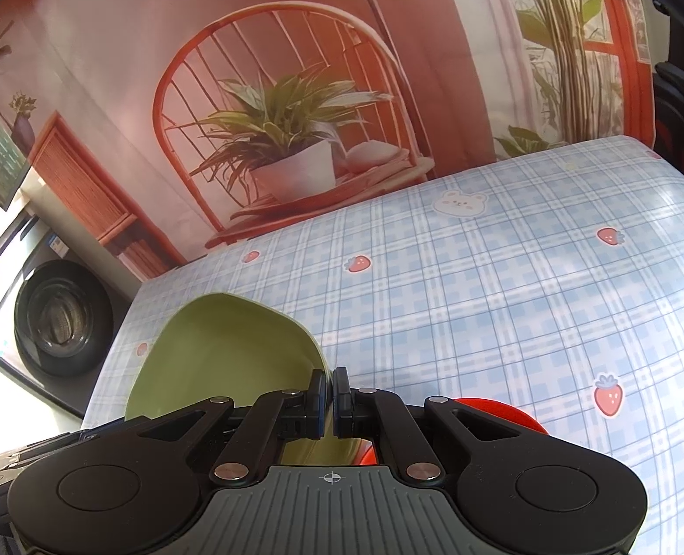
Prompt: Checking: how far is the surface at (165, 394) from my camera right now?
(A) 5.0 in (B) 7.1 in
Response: B

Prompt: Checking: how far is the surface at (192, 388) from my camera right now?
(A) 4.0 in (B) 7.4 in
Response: B

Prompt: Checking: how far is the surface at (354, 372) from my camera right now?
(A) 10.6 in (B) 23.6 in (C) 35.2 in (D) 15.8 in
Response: A

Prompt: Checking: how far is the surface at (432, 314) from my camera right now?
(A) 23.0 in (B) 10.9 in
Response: B

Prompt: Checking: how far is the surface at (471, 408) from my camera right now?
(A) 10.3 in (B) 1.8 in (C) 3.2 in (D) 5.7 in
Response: C

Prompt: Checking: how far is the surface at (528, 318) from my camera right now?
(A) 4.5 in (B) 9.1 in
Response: B

